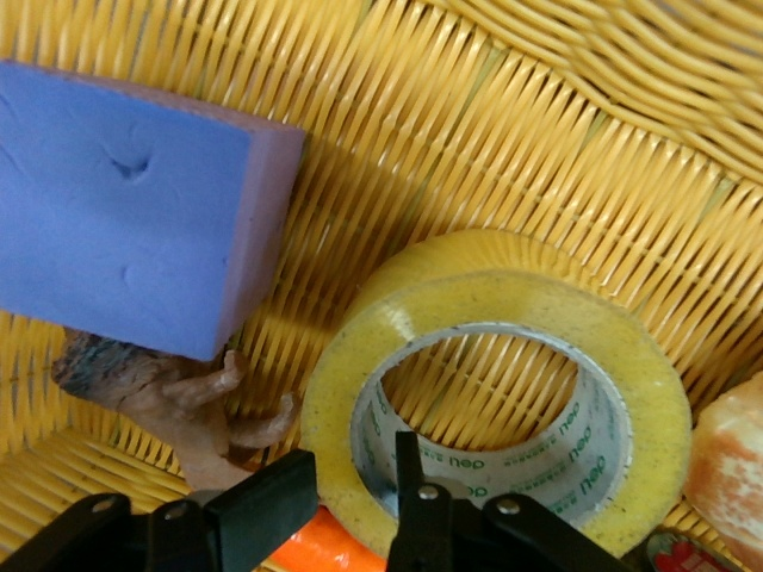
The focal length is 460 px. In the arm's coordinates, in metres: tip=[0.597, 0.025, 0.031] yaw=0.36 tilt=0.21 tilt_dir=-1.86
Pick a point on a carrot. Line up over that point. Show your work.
Carrot: at (322, 547)
Spot straight below the gripper: (353, 455)
Gap right in the image ≈ -0.013 m
Gap up in the image ≈ -0.043 m
Image right, in the arm's axes = (cos(yaw), sin(yaw)) = (cos(0.36), sin(0.36)) = (0.936, 0.352)
Image up, in the arm's axes = (-sin(yaw), cos(yaw)) = (-0.352, 0.936)
Move = gap right × image right + gap up × image up = -0.013 × (0.936, 0.352) + (-0.043) × (-0.352, 0.936) = (0.003, -0.045) m
New position = tip + move = (0.597, 0.025) + (0.003, -0.045) = (0.600, -0.020) m
Length of the move = √(0.003² + (-0.045)²) = 0.045 m
Lined up already (within 0.02 m)? 0.045 ≥ 0.02, so no
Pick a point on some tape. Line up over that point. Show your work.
Tape: at (605, 465)
Spot straight below the gripper: (353, 455)
Gap right in the image ≈ 0.082 m
Gap up in the image ≈ 0.009 m (measured in the arm's xy plane; from this camera angle, the point appears below the landing spot)
Image right, in the arm's axes = (cos(yaw), sin(yaw)) = (cos(0.36), sin(0.36)) = (0.936, 0.352)
Image up, in the arm's axes = (-sin(yaw), cos(yaw)) = (-0.352, 0.936)
Move = gap right × image right + gap up × image up = 0.082 × (0.936, 0.352) + 0.009 × (-0.352, 0.936) = (0.074, 0.037) m
New position = tip + move = (0.597, 0.025) + (0.074, 0.037) = (0.671, 0.062) m
Length of the move = √(0.074² + 0.037²) = 0.083 m
Lined up already (within 0.02 m)? 0.083 ≥ 0.02, so no
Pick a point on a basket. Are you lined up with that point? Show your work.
Basket: at (591, 128)
Spot straight below the gripper: (353, 455)
Gap right in the image ≈ 0.077 m
Gap up in the image ≈ 0.111 m
Image right, in the arm's axes = (cos(yaw), sin(yaw)) = (cos(0.36), sin(0.36)) = (0.936, 0.352)
Image up, in the arm's axes = (-sin(yaw), cos(yaw)) = (-0.352, 0.936)
Move = gap right × image right + gap up × image up = 0.077 × (0.936, 0.352) + 0.111 × (-0.352, 0.936) = (0.033, 0.131) m
New position = tip + move = (0.597, 0.025) + (0.033, 0.131) = (0.630, 0.156) m
Length of the move = √(0.033² + 0.131²) = 0.135 m
Lined up (within 0.02 m)? 0.135 ≥ 0.02, so no
